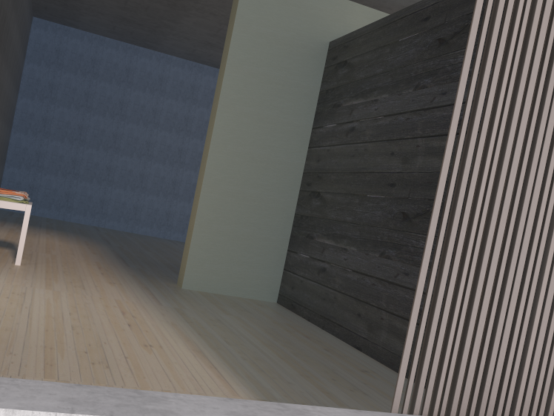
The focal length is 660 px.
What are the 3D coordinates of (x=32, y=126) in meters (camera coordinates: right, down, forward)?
(-3.51, -1.16, 9.57)

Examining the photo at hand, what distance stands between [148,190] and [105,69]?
6.16 feet

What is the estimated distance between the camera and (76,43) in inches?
382

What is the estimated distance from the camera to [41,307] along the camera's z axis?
3.34 metres

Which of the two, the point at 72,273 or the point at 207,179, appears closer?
the point at 72,273

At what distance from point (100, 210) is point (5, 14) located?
4.48 metres

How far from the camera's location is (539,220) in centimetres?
177

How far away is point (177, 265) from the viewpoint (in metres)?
6.71

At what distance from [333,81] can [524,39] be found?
337 cm

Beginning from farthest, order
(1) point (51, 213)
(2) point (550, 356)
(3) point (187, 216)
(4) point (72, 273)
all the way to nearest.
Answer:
(3) point (187, 216) > (1) point (51, 213) > (4) point (72, 273) > (2) point (550, 356)

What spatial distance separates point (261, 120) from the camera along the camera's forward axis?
519cm

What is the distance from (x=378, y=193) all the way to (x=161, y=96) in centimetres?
673

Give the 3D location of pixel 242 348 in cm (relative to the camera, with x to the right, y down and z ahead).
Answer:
(-17, 71, 331)

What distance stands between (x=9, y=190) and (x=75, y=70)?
18.2ft

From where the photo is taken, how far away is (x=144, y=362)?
2.67 metres

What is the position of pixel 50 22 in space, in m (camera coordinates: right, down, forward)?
(-3.22, -2.63, 9.58)

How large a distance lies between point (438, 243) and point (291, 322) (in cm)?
289

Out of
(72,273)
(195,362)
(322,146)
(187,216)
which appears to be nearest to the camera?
(195,362)

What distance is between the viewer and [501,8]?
66.6 inches

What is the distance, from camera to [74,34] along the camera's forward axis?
969 centimetres

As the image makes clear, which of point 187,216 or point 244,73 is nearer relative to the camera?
point 244,73

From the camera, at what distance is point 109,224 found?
32.8ft
